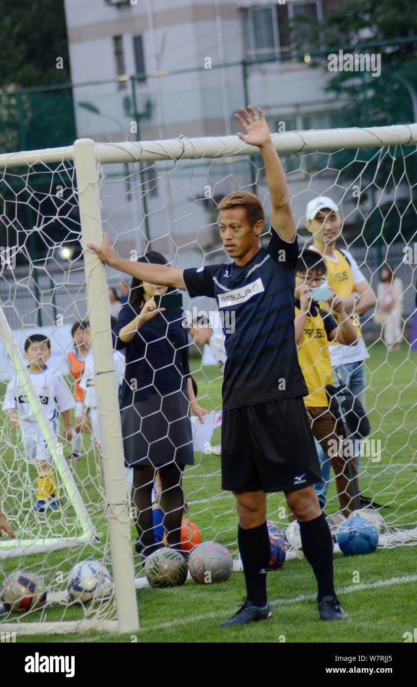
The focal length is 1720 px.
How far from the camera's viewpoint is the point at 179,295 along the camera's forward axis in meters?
10.2

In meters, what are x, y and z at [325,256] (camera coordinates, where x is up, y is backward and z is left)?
(0.59, -11.62, -0.79)

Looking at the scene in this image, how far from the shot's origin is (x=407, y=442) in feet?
51.7

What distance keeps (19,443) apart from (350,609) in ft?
18.3

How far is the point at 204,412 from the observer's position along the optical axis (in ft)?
37.3

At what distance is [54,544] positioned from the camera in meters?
10.7

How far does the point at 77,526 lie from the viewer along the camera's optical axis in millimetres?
11273

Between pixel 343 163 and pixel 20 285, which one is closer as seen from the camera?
pixel 20 285

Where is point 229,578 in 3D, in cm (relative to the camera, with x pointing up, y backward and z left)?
(-128, -936, -11)

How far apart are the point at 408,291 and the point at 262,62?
6039mm

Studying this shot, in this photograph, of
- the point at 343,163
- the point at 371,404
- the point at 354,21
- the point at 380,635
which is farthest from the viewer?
the point at 354,21

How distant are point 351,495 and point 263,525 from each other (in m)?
3.25

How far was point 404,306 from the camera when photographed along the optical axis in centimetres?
3884

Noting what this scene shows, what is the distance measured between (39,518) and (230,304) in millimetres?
5581

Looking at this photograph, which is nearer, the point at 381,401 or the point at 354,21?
the point at 381,401

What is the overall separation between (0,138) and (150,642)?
39626 mm

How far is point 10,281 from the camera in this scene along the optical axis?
41812 millimetres

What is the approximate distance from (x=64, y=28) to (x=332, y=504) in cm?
5815

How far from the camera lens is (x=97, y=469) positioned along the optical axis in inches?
346

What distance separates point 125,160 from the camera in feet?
27.1

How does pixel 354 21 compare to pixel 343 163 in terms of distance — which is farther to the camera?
pixel 354 21

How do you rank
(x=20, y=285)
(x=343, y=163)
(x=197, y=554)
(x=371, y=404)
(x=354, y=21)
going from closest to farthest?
(x=197, y=554) → (x=20, y=285) → (x=371, y=404) → (x=343, y=163) → (x=354, y=21)

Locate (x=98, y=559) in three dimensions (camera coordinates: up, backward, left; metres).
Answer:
(-1.31, -10.45, 0.67)
